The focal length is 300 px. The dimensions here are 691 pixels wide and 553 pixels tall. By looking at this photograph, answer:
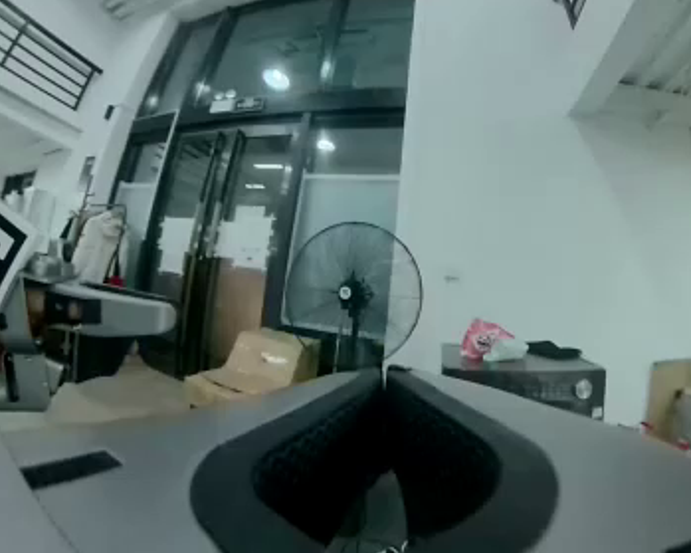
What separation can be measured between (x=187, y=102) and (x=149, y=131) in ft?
2.067

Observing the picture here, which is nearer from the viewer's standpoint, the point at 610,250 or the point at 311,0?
the point at 610,250

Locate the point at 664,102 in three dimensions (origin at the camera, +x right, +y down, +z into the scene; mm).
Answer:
(2339, -1197, 1226)

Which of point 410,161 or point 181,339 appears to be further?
point 181,339

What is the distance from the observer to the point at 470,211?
1.757 m

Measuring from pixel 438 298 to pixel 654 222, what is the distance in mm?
1581

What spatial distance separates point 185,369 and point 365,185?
2351 mm

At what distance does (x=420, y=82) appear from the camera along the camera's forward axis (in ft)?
6.191

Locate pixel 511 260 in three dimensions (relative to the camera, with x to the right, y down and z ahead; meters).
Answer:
(1.009, -0.071, 1.670)

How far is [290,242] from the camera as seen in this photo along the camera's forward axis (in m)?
2.477

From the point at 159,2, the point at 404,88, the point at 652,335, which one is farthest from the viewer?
the point at 159,2

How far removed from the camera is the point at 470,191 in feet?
5.773

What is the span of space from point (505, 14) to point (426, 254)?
85.51 inches

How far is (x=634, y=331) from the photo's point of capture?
140.0 cm

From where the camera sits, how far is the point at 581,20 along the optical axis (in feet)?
3.514

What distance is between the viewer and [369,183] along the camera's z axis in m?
2.333

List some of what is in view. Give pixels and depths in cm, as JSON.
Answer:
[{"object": "appliance", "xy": [529, 387], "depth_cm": 90.8}, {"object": "pedestal fan", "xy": [351, 282], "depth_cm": 168.5}]

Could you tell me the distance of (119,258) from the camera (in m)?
2.713
